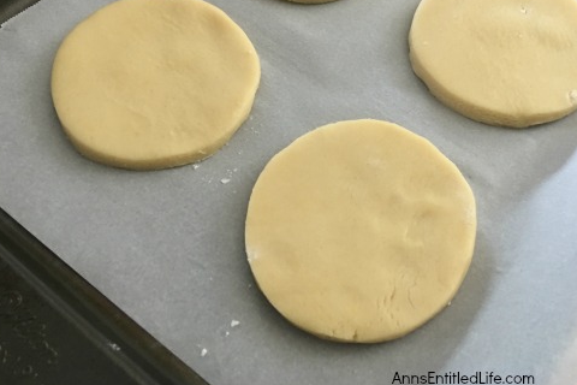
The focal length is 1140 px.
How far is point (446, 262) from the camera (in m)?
0.363
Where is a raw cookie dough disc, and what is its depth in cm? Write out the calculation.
Location: (361, 231)
Edges: (248, 250), (474, 212)
Span in the image = √((474 - 248)² + (250 - 212)²) = 229 px
Real span ≈ 7.4 cm
Distance = focal length · real span / span in the image = 1140 · 7.4 / 229 = 36.8 cm
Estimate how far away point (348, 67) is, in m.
0.416
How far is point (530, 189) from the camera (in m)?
0.389
